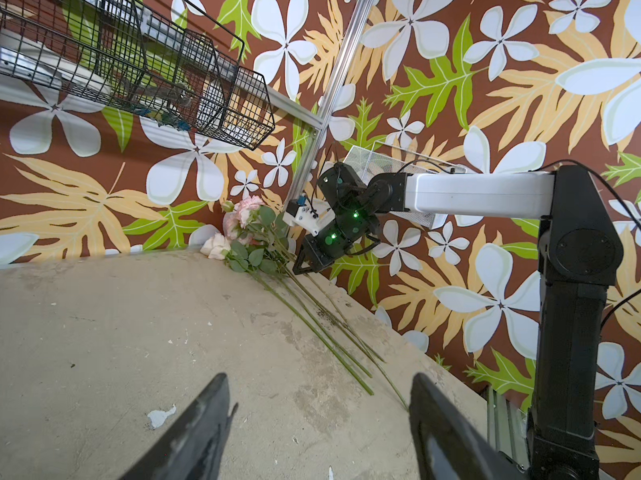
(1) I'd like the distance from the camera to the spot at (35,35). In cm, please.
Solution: approximately 34.3 cm
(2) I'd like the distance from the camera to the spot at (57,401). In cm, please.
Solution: approximately 28.8 cm
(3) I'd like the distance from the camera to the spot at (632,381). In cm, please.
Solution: approximately 52.5 cm
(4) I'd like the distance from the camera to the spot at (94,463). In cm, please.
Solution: approximately 25.8 cm
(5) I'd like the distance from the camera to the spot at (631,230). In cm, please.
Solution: approximately 51.1 cm
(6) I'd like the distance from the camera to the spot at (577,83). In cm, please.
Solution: approximately 53.7 cm
